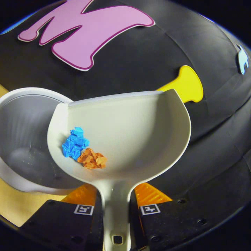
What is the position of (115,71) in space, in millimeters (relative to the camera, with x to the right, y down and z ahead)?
(-23, -154, 250)

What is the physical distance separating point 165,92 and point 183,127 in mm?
80

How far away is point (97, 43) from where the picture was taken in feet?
0.634

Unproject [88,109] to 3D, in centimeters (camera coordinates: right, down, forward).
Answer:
(-6.2, -3.1, 18.1)

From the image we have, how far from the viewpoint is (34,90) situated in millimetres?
164

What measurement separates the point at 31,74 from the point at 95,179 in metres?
0.372

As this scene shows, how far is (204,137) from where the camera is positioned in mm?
397

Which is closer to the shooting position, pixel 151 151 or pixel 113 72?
pixel 151 151

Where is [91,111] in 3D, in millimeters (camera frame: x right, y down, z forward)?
(-57, -27, 179)

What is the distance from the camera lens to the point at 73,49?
19.4 cm

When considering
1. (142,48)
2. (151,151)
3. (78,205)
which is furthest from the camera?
(142,48)

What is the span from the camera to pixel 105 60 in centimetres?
22.9

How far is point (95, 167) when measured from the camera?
0.460 feet

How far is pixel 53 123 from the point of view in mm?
151

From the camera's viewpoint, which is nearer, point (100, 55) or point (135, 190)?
point (135, 190)

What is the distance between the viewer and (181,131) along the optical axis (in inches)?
5.39

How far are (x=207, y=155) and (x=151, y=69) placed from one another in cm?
46.4

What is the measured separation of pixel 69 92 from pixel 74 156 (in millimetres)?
232

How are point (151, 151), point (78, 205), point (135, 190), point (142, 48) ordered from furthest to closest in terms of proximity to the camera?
1. point (142, 48)
2. point (151, 151)
3. point (135, 190)
4. point (78, 205)

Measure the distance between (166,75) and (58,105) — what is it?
264 millimetres

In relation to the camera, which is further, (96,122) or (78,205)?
(96,122)

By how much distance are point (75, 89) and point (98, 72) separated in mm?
87

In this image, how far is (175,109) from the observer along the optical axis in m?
0.159
